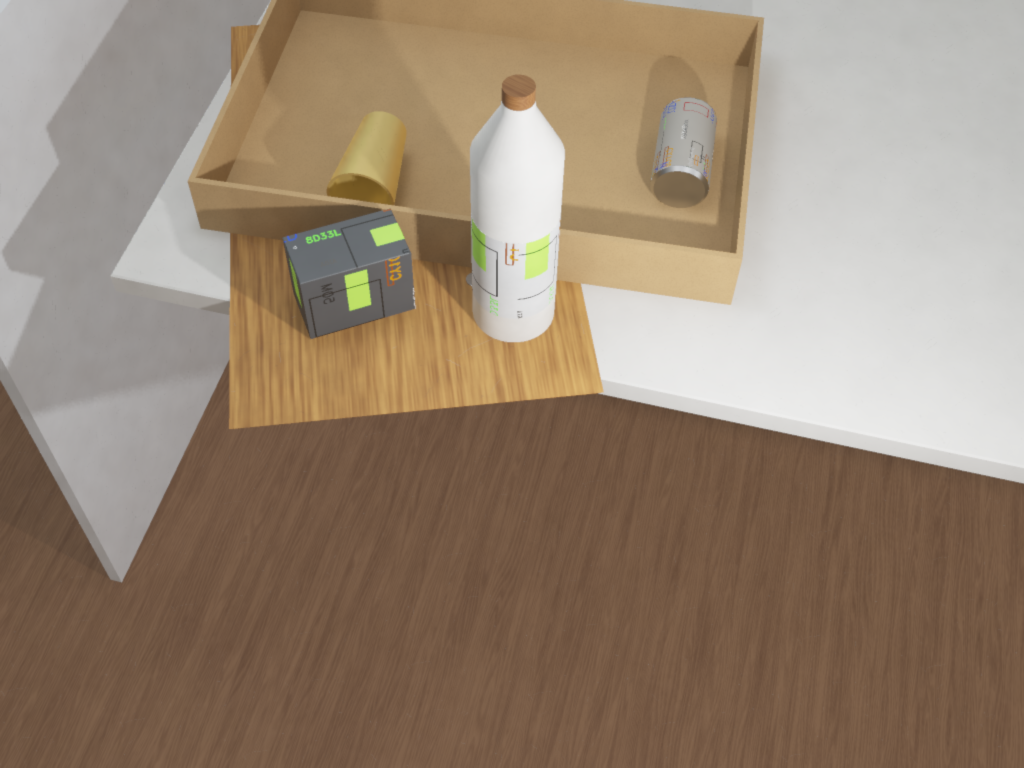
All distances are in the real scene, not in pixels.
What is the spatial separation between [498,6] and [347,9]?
0.202 meters

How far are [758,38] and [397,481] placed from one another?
1.028m

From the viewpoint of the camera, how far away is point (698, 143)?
1.393 m

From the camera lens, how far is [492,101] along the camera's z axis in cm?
152.1

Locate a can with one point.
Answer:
(684, 153)

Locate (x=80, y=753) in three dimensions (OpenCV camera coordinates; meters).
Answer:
(-0.658, 0.563, 1.879)

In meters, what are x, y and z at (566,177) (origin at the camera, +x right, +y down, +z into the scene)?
(0.064, -0.242, 1.447)

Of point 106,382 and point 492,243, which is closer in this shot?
point 492,243

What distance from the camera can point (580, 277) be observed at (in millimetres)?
1348

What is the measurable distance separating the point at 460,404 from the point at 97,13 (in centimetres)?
77.3

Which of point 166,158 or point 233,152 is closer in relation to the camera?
point 233,152

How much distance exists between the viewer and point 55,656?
6.461 ft

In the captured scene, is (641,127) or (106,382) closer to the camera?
(641,127)

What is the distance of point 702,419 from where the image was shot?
2.253 metres

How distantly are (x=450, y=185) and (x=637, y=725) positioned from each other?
3.083 ft

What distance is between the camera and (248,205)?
134.9 cm

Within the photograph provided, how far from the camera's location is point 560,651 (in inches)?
78.21

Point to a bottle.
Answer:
(515, 216)

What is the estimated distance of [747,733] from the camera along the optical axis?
1.912 m
